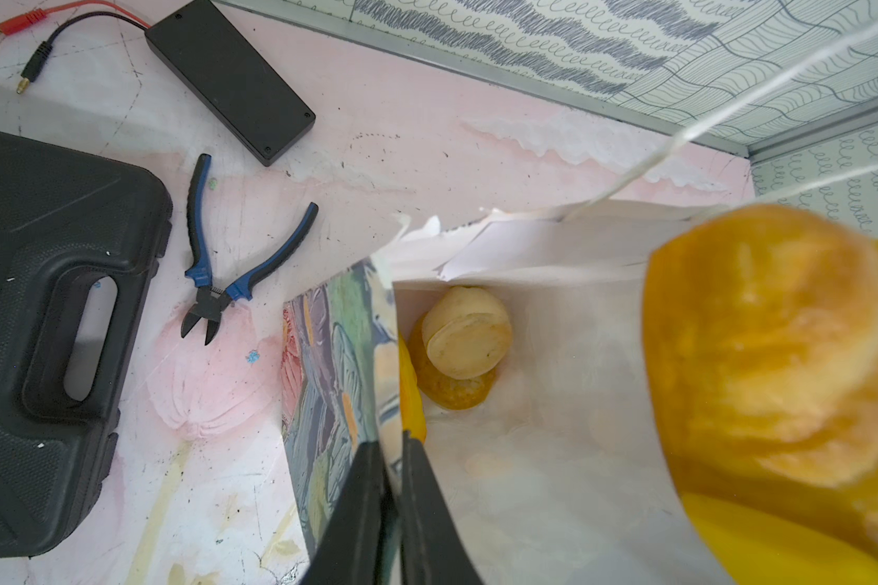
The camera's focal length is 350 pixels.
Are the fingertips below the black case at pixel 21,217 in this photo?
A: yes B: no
A: yes

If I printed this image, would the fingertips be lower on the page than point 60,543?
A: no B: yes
A: no

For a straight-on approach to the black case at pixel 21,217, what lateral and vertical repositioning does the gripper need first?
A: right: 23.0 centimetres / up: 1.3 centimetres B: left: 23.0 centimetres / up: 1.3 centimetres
B: left: 23.0 centimetres / up: 1.3 centimetres

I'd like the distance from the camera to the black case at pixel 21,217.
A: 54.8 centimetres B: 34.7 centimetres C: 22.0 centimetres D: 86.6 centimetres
C: 22.0 centimetres

